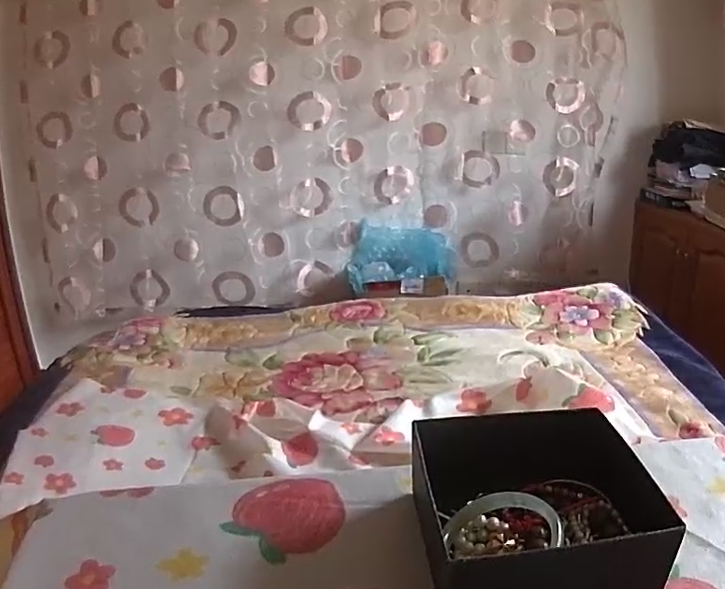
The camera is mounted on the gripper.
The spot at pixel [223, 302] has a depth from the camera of 2.2 meters.
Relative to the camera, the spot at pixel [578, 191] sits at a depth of 2.1 meters.
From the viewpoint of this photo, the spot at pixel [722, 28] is 2.0 meters away.
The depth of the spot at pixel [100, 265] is 2.1 meters.
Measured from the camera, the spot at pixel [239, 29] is 1.9 meters away.
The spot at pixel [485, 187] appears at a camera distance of 2.1 meters.
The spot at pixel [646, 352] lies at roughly 1.2 meters from the camera.
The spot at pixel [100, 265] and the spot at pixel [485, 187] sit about 1.5 meters from each other.
